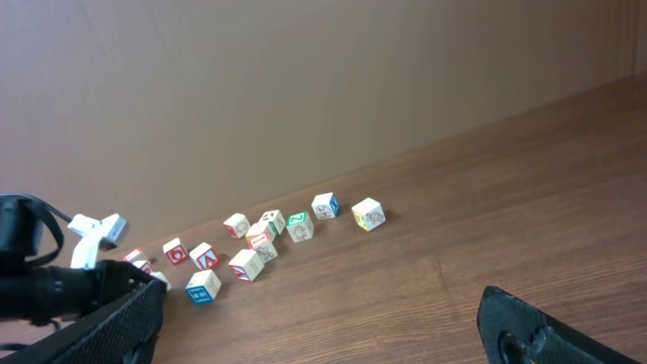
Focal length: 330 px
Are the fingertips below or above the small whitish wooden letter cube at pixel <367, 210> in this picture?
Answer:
Below.
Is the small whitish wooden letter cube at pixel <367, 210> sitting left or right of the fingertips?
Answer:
Right.
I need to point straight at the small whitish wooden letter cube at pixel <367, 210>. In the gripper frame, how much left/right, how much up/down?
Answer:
0.061 meters right / 0.150 meters down.
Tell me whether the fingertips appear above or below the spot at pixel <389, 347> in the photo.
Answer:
Above.
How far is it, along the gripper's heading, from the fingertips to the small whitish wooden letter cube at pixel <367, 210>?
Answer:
0.316 meters.
